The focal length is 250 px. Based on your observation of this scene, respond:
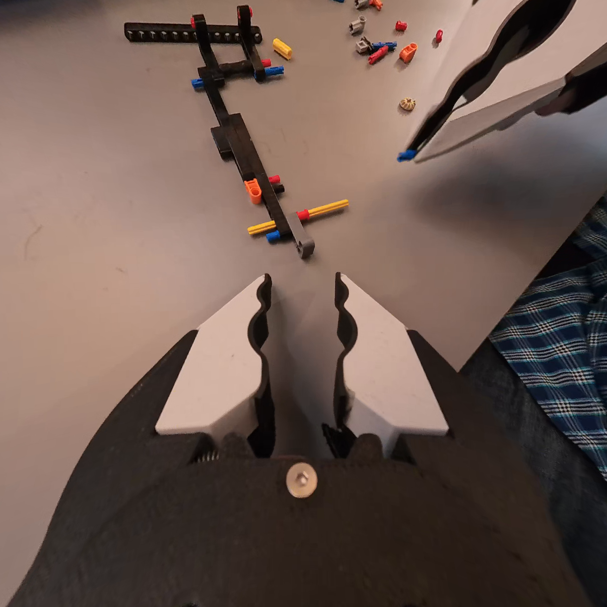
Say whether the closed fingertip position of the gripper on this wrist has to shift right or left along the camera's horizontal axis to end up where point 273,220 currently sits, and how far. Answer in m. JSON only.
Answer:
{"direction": "left", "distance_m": 0.020}

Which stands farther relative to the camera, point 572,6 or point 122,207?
point 122,207

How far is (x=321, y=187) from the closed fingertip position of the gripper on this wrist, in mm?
77

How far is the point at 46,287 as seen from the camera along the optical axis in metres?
0.142

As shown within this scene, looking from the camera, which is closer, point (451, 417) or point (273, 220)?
point (451, 417)

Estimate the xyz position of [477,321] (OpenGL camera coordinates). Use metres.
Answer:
(0.117, -0.012, -0.171)

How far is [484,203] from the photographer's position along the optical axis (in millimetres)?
199

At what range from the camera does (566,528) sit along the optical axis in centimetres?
15.5

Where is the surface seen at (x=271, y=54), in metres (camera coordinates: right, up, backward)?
(-0.027, 0.207, -0.212)

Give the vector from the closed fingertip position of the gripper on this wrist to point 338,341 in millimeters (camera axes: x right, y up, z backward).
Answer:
(21, -39, -4)

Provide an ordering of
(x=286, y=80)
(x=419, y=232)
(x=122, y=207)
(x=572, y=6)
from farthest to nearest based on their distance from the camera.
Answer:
(x=286, y=80) > (x=419, y=232) > (x=122, y=207) > (x=572, y=6)

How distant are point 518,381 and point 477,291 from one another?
0.075m

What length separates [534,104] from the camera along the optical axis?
12.2 centimetres

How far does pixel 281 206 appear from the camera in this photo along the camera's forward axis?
0.175 m

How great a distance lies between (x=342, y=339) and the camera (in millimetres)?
110

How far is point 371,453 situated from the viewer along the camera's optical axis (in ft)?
0.185

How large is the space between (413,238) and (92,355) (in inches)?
8.27

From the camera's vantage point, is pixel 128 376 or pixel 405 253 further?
pixel 405 253

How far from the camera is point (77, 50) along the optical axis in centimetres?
18.7

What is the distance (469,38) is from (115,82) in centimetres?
22.8

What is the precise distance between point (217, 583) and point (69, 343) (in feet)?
0.495

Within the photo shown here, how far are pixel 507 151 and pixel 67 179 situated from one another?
0.331m

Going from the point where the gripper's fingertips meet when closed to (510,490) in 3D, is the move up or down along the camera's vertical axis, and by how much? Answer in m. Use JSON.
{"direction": "down", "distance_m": 0.053}

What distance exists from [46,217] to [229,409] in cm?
17.8

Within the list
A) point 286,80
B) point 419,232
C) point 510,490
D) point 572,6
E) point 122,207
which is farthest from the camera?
point 286,80

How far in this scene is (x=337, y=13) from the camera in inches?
9.33

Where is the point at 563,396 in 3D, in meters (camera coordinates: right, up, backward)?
(0.177, -0.064, -0.174)
